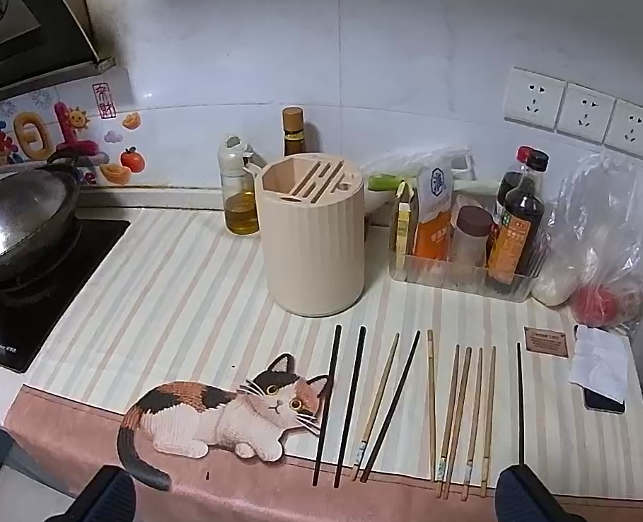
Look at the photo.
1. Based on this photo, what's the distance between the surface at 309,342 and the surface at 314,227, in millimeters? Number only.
177
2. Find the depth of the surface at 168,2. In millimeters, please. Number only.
606
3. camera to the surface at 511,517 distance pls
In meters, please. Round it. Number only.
0.09
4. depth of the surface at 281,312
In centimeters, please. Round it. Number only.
66
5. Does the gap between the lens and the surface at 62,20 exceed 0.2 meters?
yep
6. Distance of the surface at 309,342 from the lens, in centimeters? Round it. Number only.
62
